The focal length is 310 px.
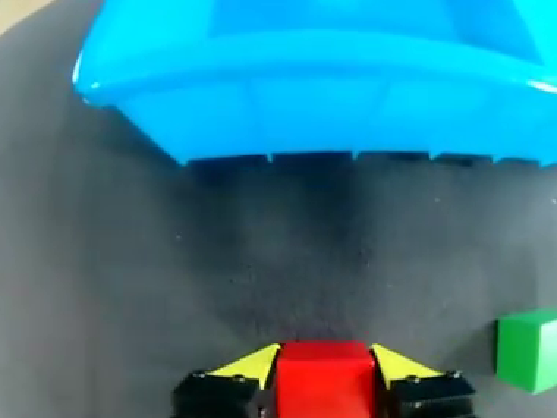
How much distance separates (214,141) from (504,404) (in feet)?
0.558

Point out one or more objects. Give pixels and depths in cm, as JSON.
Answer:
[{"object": "red cube", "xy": [323, 399], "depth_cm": 8.3}]

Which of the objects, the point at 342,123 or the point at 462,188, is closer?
the point at 342,123

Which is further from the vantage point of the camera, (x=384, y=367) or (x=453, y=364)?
(x=453, y=364)

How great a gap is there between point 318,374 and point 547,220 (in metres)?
0.132

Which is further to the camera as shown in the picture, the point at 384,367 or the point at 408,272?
the point at 408,272

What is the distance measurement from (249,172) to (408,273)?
0.076m

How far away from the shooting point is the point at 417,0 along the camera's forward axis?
0.139m

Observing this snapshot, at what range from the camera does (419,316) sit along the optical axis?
0.353 feet

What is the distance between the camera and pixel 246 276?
4.62 inches

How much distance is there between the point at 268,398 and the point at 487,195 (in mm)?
121

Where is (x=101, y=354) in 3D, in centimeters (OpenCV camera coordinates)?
(-8.5, 6.4, 11.5)

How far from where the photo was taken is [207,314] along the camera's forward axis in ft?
0.379

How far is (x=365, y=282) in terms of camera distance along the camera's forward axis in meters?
0.112

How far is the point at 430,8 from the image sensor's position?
0.451 feet

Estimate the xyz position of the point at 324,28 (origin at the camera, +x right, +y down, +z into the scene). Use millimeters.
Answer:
(20, -92, 136)

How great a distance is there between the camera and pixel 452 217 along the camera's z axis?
0.377 ft

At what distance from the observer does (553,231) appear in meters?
0.108
